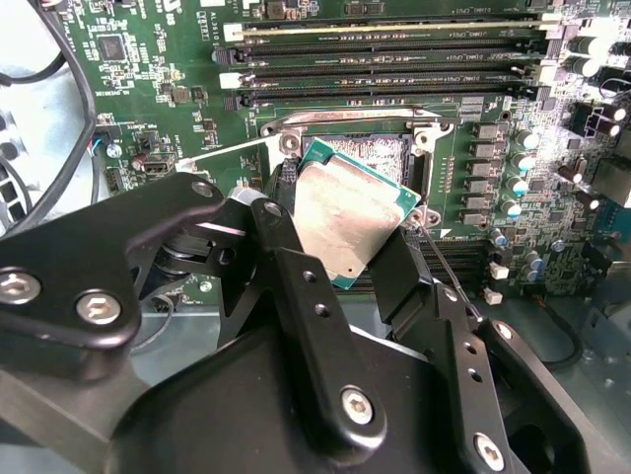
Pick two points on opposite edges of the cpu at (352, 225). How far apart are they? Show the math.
Physical size ≈ 4.0 cm
Edges: (295, 193), (384, 243)
Size in the image = √((384 - 295)² + (243 - 193)²) = 102 px
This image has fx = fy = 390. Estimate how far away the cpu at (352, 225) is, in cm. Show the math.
Depth = focal length · physical size / size in the image = 390 · 4.0 / 102 = 15.3 cm
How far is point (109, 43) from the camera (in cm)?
18.9
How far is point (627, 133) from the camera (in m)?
0.20
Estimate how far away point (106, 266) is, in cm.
7.3
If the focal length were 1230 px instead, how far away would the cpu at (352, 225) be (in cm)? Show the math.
Depth = focal length · physical size / size in the image = 1230 · 4.0 / 102 = 48.2 cm
